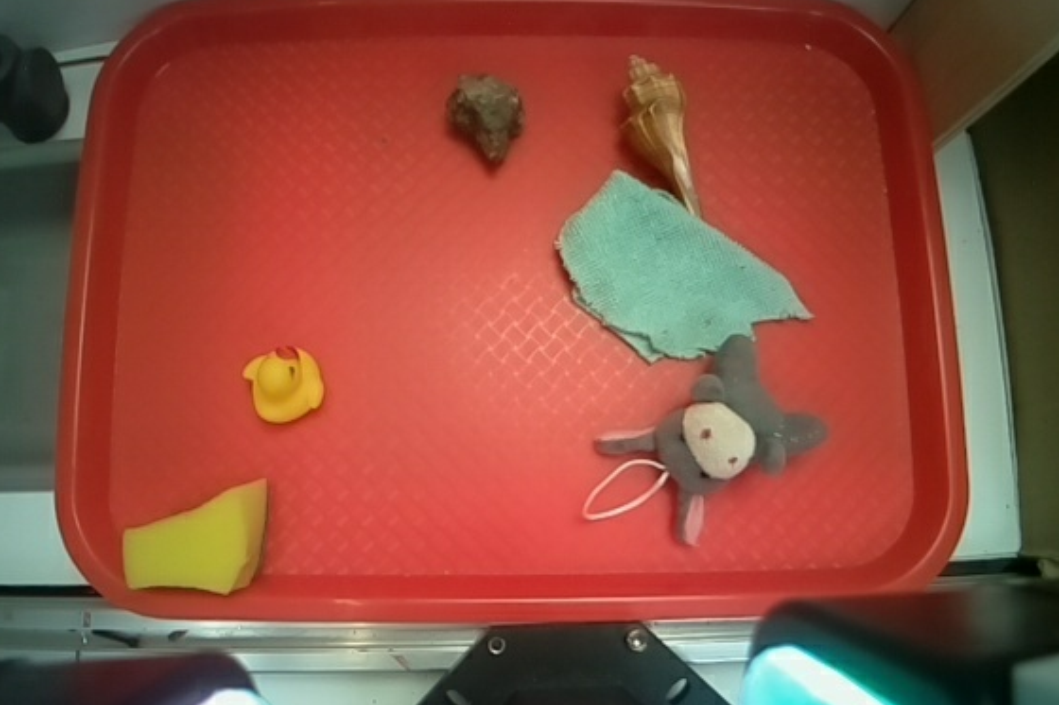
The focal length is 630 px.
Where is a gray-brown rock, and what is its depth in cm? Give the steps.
Pixel: (486, 118)
Endpoints: (450, 93), (518, 137)
Size in pixels = √((518 − 450)² + (137 − 93)²) = 81 px
True size ≈ 3.7 cm
Distance = focal length × true size ÷ size in pixels = 630 × 3.7 ÷ 81 = 28.8 cm
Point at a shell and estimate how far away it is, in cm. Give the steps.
Pixel: (659, 114)
Endpoints: (628, 141), (684, 133)
Size in pixels = √((684 − 628)² + (141 − 133)²) = 57 px
True size ≈ 2.6 cm
Distance = focal length × true size ÷ size in pixels = 630 × 2.6 ÷ 57 = 28.7 cm
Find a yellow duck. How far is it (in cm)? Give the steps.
Pixel: (282, 382)
Endpoints: (252, 397), (319, 372)
Size in pixels = √((319 − 252)² + (397 − 372)²) = 72 px
True size ≈ 3.3 cm
Distance = focal length × true size ÷ size in pixels = 630 × 3.3 ÷ 72 = 28.9 cm
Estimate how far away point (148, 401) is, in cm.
28.7
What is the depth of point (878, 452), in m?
0.296
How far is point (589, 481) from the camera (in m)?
0.290
